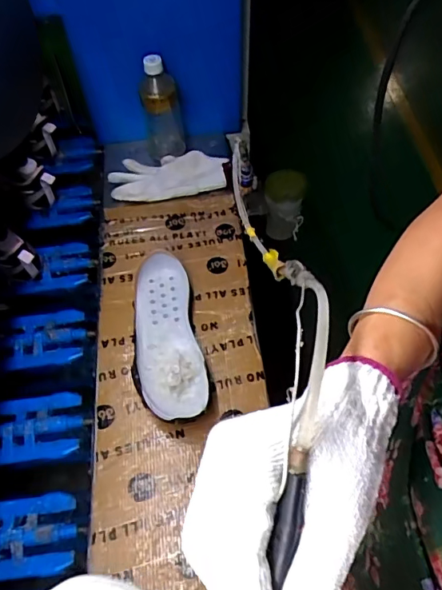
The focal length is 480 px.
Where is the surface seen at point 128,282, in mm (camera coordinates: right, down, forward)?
(-143, -19, 743)

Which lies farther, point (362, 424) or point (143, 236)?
point (143, 236)

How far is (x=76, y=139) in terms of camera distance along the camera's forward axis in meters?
0.93

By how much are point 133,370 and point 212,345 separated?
119mm

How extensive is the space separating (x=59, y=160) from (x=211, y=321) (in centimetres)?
45.8

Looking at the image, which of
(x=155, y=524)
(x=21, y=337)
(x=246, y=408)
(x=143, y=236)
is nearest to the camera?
(x=155, y=524)

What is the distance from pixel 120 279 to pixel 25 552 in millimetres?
383

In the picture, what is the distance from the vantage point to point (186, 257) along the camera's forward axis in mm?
770

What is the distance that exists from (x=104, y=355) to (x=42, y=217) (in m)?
0.31

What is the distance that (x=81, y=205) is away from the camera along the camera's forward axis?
0.86 meters

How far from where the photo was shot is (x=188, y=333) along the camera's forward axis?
67.9cm

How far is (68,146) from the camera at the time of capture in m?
0.92

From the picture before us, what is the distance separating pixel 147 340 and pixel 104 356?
0.218ft

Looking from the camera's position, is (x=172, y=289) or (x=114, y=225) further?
(x=114, y=225)

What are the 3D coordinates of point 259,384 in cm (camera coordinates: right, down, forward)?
(5.2, 12.3, 65.9)

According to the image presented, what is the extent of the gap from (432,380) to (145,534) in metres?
0.38

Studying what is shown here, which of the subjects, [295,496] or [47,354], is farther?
[47,354]

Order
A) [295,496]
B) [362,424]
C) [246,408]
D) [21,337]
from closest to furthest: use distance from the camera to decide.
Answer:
1. [295,496]
2. [362,424]
3. [246,408]
4. [21,337]

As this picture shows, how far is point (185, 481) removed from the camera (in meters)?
0.59

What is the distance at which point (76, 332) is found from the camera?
28.74 inches

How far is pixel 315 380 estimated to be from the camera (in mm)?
237

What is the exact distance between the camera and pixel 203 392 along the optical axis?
0.62 meters

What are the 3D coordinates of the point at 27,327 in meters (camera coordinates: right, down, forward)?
(-0.297, 0.050, 0.738)
